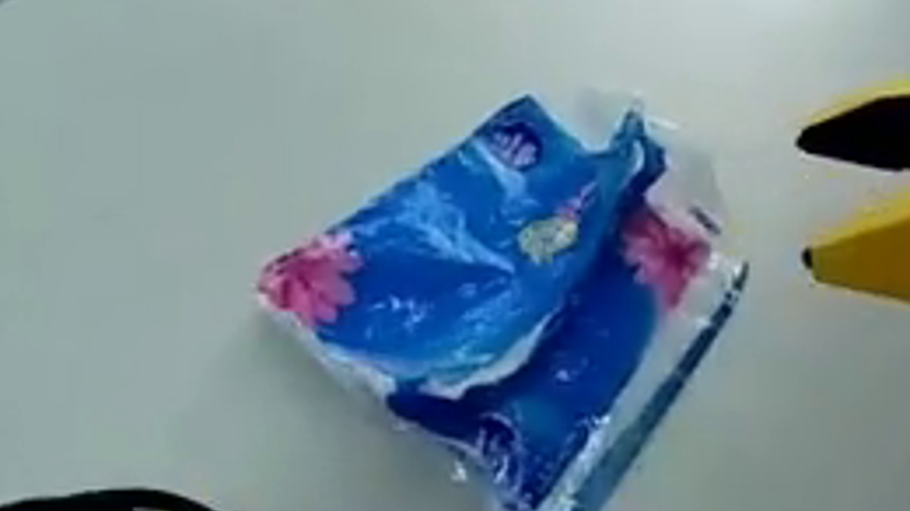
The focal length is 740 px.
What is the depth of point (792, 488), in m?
0.200
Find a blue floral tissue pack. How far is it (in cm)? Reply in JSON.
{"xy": [526, 295], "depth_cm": 20.3}
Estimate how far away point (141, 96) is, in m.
0.252
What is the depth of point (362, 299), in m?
0.201
